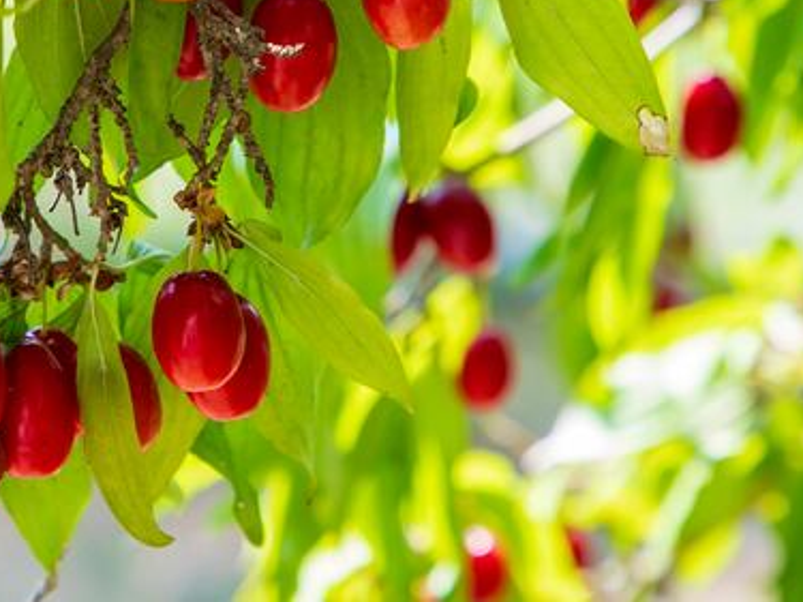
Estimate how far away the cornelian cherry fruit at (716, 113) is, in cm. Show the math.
Opposite edges: (712, 74), (712, 162)
Actual size ≈ 2.2 cm
Size in pixels = 162 - 74 = 88 px
Focal length ≈ 5560 px
Distance = focal length · actual size / size in pixels = 5560 · 2.2 / 88 = 139.0 cm
